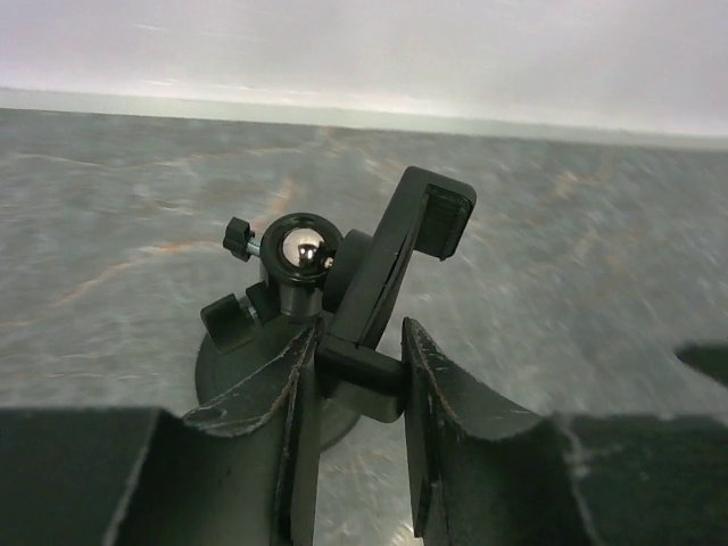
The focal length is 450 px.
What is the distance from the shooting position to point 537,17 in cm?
35.8

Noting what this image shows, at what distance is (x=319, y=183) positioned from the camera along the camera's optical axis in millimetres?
360

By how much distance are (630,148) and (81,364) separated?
53.7 centimetres

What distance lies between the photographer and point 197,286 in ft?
0.996

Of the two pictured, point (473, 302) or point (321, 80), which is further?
point (321, 80)

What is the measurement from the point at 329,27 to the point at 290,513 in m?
0.351

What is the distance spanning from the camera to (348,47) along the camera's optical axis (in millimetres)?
357

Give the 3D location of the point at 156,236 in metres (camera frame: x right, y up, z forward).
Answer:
(-0.150, 0.027, 0.310)

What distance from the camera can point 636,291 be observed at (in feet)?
1.304

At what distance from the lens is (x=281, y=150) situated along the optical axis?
1.193 ft

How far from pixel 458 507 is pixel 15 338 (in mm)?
303

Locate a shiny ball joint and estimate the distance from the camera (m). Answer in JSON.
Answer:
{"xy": [302, 248], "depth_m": 0.149}

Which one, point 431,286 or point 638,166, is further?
point 638,166

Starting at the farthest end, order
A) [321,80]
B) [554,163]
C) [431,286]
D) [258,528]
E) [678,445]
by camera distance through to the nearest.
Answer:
[554,163], [321,80], [431,286], [258,528], [678,445]

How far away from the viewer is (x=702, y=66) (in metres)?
0.435

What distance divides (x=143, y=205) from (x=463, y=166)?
26.7 cm

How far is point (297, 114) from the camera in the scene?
1.275 feet

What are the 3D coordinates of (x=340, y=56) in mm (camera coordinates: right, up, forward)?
(-24, 179, 364)
